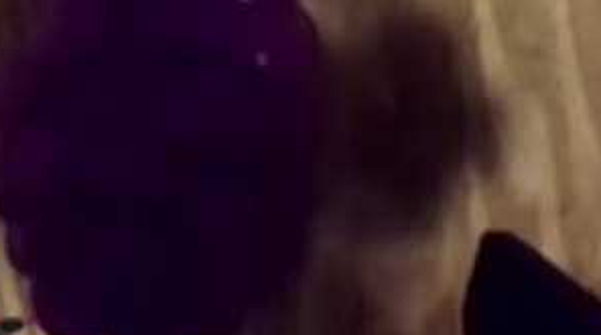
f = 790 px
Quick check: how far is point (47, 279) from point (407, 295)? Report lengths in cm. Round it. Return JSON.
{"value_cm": 9}
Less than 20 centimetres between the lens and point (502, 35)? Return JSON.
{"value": true}
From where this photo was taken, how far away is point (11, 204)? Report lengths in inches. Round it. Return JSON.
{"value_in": 6}
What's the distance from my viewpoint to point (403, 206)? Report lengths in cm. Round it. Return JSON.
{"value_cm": 19}
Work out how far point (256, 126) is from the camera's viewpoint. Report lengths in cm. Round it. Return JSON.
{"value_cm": 14}
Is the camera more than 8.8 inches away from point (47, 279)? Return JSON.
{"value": false}
